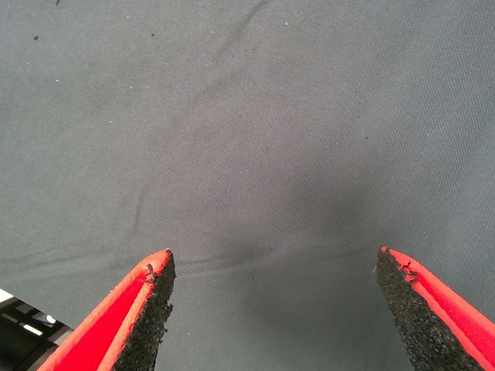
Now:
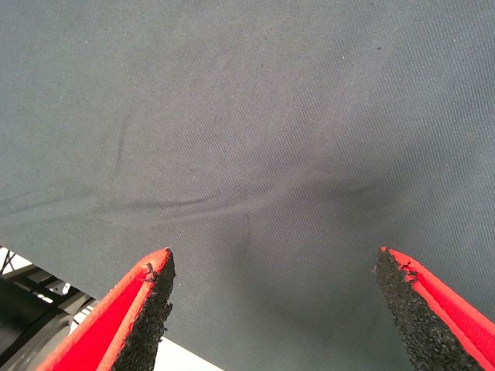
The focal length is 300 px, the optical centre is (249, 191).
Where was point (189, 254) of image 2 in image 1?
[198, 307]
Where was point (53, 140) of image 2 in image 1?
[75, 204]
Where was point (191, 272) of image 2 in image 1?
[200, 323]
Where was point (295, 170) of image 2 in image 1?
[295, 235]
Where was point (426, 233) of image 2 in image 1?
hidden
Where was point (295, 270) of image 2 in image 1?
[295, 321]
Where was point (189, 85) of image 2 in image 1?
[202, 161]
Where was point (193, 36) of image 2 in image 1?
[208, 121]
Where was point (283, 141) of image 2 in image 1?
[285, 211]
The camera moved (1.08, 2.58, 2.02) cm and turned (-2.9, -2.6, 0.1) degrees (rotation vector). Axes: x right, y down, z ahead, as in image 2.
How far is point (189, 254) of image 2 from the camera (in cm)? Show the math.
Match in image 1: (198, 307)
Lens distortion: small
With the camera's turn undone = (198, 307) rotated by (2.9, 2.6, -0.1) degrees = (213, 289)
Disparity in y = 289 - 254 = 35 px
Pixels from centre = 289 - 191 = 98 px
Depth = (focal length · move down - pixels from centre · move ahead) / disparity = (300 · 2.58 - 98 · 2.02) / 35 = (774 - 197.96) / 35 = 576.04 / 35 = 16.5 cm
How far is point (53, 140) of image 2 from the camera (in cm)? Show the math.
Match in image 1: (75, 204)
Lens distortion: small
With the camera's turn undone = (75, 204) rotated by (2.9, 2.6, -0.1) degrees = (93, 189)
Disparity in y = 189 - 140 = 49 px
Pixels from centre = 189 - 191 = -2 px
Depth = (focal length · move down - pixels from centre · move ahead) / disparity = (300 · 2.58 - (-2) · 2.02) / 49 = (774 - (-4.04)) / 49 = 778.04 / 49 = 15.9 cm
